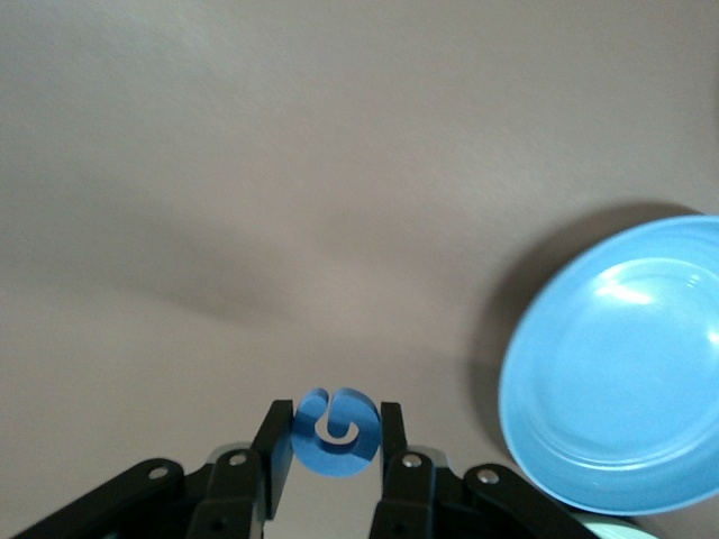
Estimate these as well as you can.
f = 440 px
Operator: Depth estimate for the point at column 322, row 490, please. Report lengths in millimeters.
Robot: 295 mm
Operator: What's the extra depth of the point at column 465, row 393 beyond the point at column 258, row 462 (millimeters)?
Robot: 163 mm
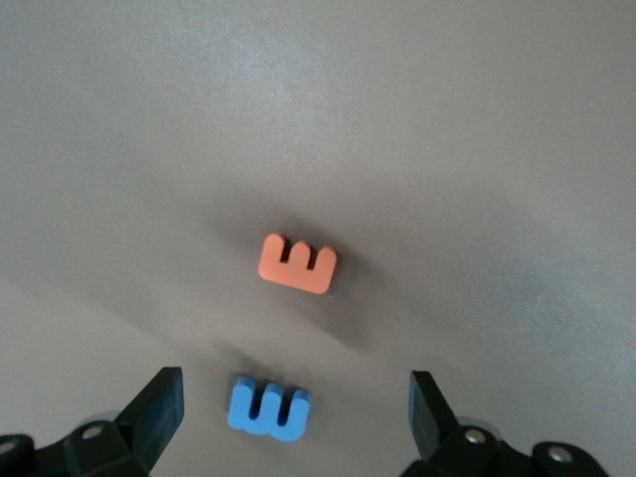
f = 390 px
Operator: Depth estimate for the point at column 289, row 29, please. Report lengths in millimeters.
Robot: 155 mm
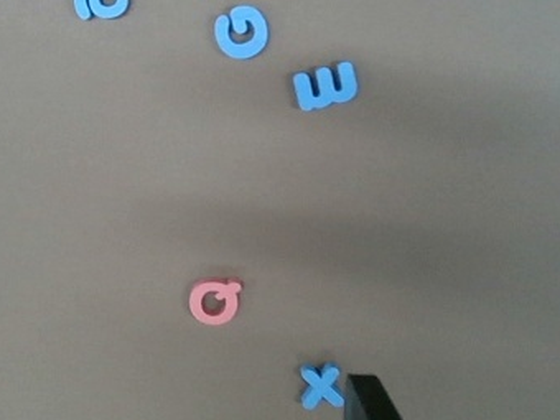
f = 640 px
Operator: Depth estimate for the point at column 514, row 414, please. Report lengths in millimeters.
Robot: 490 mm
